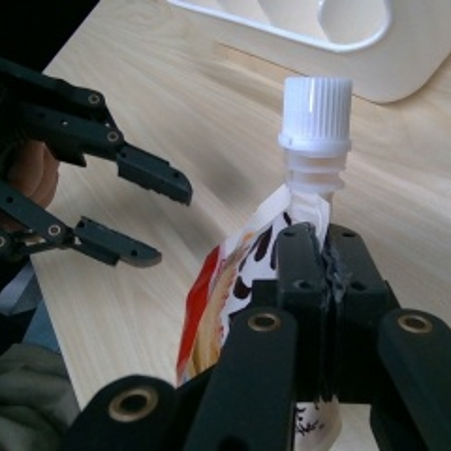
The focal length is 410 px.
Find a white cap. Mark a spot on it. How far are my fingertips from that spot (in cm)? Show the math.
Where the fingertips would meet: pixel (306, 249), depth ≈ 11.2 cm
White cap: pixel (316, 96), depth ≈ 10.2 cm
Ahead = object depth − fingertip depth = 10.2 − 11.2 = -1.0 cm
Right of the fingertips ≈ 0.2 cm
Down from the fingertips ≈ -3.9 cm
Distance = √(ahead² + right² + down²) = √((-1.0)² + 0.2² + (-3.9)²) = 4.0 cm
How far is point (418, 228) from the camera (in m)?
0.180
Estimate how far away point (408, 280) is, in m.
0.172
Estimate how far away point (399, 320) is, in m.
0.073
